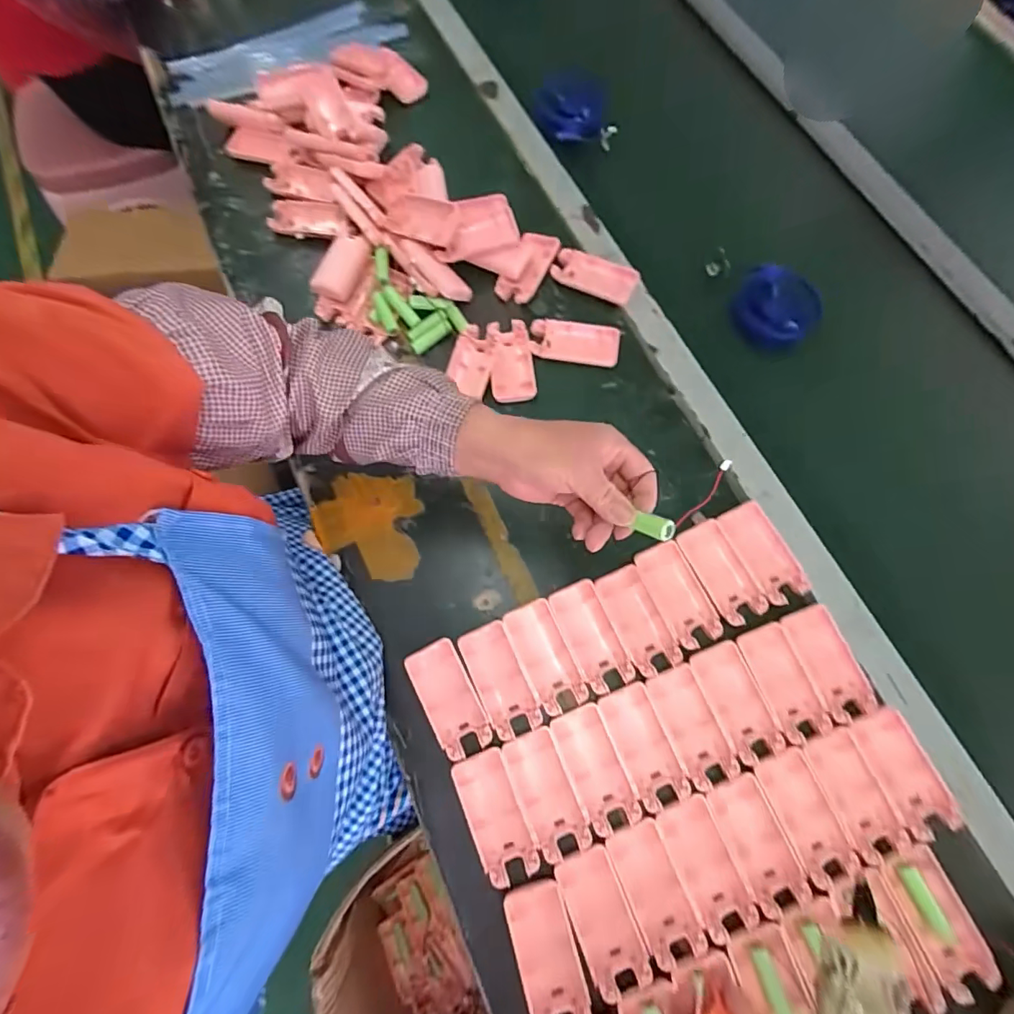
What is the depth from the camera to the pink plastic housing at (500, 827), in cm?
39.8
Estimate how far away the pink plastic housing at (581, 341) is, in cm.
53.0
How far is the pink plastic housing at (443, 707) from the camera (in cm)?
42.5
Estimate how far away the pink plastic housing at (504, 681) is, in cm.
42.8
